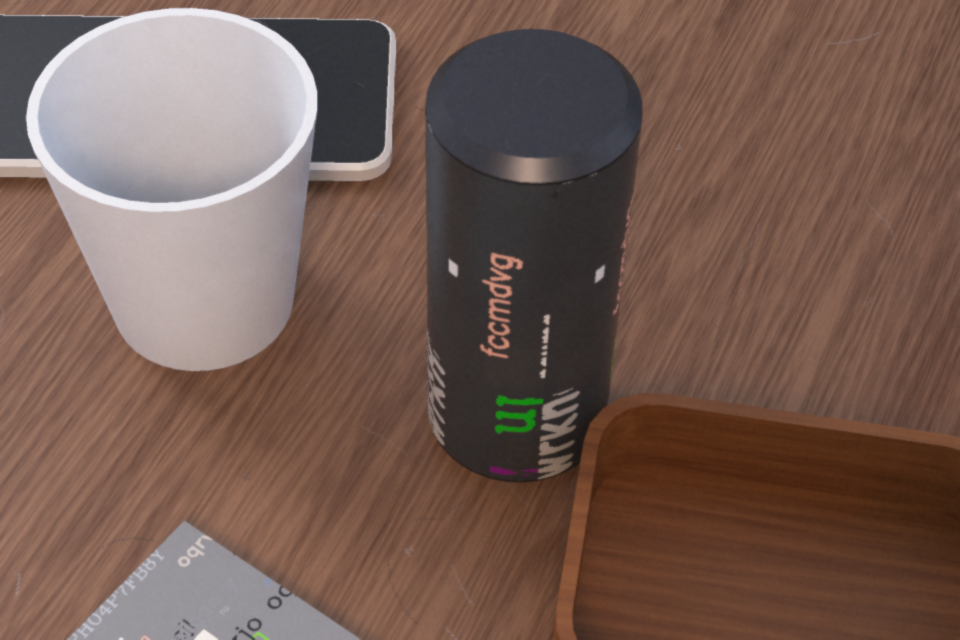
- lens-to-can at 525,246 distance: 443 mm.
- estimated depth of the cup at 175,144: 557 mm.
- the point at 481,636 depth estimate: 496 mm.
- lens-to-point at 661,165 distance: 609 mm.
